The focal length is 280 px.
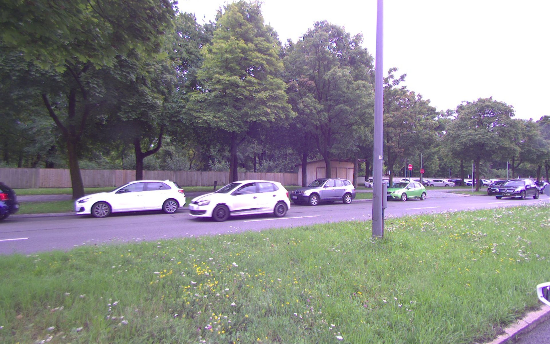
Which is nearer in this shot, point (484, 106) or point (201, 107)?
point (201, 107)

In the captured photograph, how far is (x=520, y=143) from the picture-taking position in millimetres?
37576

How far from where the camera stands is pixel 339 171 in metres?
39.1

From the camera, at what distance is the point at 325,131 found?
25.6 metres

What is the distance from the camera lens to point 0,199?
380 inches

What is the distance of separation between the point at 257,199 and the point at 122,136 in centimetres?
1472

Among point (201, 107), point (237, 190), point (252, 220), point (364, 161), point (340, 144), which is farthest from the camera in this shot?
point (364, 161)

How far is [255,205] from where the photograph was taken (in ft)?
34.6

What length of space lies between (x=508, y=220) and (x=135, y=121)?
19.6m

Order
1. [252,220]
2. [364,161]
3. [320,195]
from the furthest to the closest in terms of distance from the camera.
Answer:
1. [364,161]
2. [320,195]
3. [252,220]

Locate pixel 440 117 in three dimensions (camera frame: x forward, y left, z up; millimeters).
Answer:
(44861, -26009, 8585)

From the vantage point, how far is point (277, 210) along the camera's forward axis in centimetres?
1113

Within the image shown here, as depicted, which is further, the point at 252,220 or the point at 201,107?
the point at 201,107

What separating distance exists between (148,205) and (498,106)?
3736cm

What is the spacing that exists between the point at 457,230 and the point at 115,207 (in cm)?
1190

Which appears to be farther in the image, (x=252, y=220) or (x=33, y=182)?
(x=33, y=182)

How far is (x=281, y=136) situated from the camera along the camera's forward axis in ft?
90.1

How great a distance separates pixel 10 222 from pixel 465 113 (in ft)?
135

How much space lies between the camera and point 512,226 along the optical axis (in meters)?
6.92

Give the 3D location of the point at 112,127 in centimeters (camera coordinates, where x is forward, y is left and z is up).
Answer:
(1703, 995, 270)

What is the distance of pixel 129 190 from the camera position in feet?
38.8

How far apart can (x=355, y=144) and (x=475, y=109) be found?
1721 centimetres

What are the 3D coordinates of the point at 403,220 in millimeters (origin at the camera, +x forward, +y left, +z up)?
(7734, -3454, -1217)
